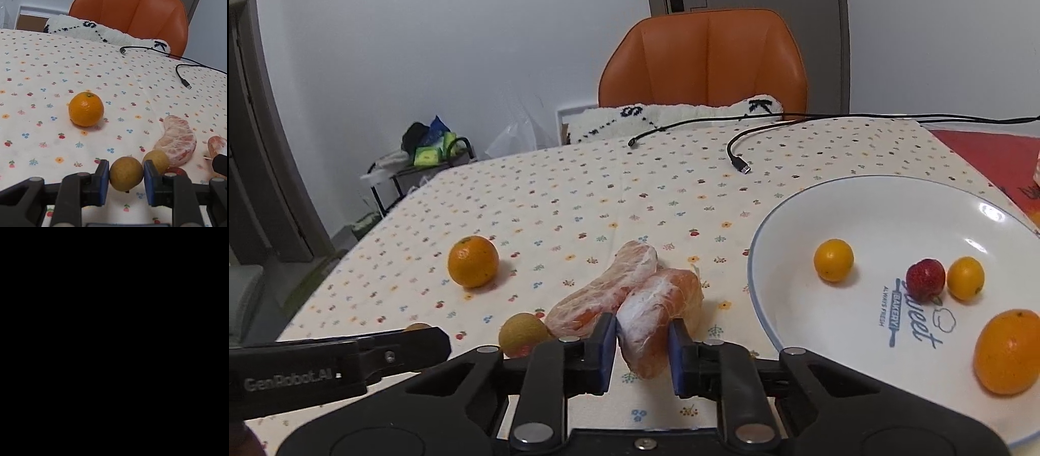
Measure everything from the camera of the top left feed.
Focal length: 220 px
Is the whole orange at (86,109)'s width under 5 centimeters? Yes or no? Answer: yes
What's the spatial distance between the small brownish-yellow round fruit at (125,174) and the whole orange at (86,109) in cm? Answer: 10.5
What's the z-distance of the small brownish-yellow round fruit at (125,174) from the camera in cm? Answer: 13.9
